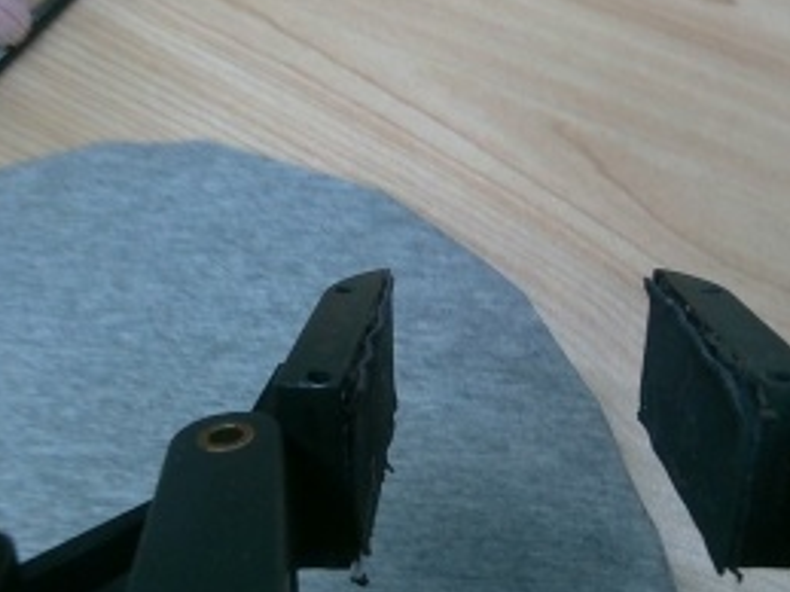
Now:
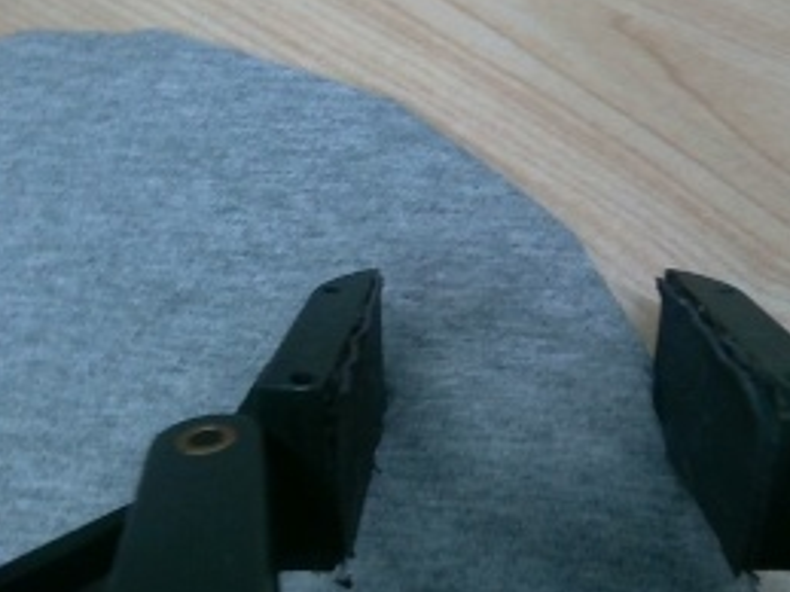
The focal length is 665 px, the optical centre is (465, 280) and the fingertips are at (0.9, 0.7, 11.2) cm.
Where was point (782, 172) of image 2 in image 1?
[686, 242]
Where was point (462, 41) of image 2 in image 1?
[436, 144]
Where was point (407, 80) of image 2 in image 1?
[394, 176]
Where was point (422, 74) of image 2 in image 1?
[406, 171]
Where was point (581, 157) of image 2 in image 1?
[529, 233]
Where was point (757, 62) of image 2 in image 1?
[666, 157]
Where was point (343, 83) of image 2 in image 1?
[345, 180]
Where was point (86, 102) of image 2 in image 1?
[147, 197]
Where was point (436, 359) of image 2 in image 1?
[418, 389]
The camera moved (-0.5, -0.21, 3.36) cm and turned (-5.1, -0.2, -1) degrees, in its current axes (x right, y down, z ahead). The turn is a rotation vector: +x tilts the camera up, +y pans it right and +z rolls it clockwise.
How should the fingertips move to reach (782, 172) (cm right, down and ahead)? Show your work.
In image 1: (686, 242)
Lens distortion: small
Corrected for the turn = (686, 242) rotated by (5.1, 0.2, 1) degrees = (692, 186)
Disparity in x = 692 - 782 = -90 px
Pixels from centre = 692 - 465 = 227 px
Depth = (focal length · move right - pixels from centre · move ahead) / disparity = (665 · (-0.5) - 227 · 3.36) / (-90) = (-332.5 - 762.72) / (-90) = -1095.22 / (-90) = 12.2 cm
Right of the camera = (x - centre x) · depth / focal length = (782 - 465) · 12.2 / 665 = 5.8 cm
Down from the camera = (y - centre y) · depth / focal length = (172 - 280) · 12.2 / 665 = -2.0 cm
Offset = (right, down, depth) - fingertips = (5.8, -2.0, 12.2) - (0.9, 0.7, 11.2) = (4.9, -2.7, 1.0) cm
If I closed now, would that point be between the fingertips? no
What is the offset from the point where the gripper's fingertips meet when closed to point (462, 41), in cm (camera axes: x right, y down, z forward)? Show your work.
In image 1: (436, 144)
Lens distortion: small
Corrected for the turn = (436, 144) rotated by (5.1, 0.2, 1) degrees = (441, 81)
Disparity in y = 81 - 41 = 40 px
Pixels from centre = 81 - 280 = -199 px
Depth = (focal length · move down - pixels from centre · move ahead) / disparity = (665 · (-0.21) - (-199) · 3.36) / 40 = (-139.65 - (-668.64)) / 40 = 528.99 / 40 = 13.2 cm
Right of the camera = (x - centre x) · depth / focal length = (462 - 465) · 13.2 / 665 = -0.1 cm
Down from the camera = (y - centre y) · depth / focal length = (41 - 280) · 13.2 / 665 = -4.7 cm
Offset = (right, down, depth) - fingertips = (-0.1, -4.7, 13.2) - (0.9, 0.7, 11.2) = (-1.0, -5.4, 2.0) cm
If I closed now, would that point be between the fingertips? no
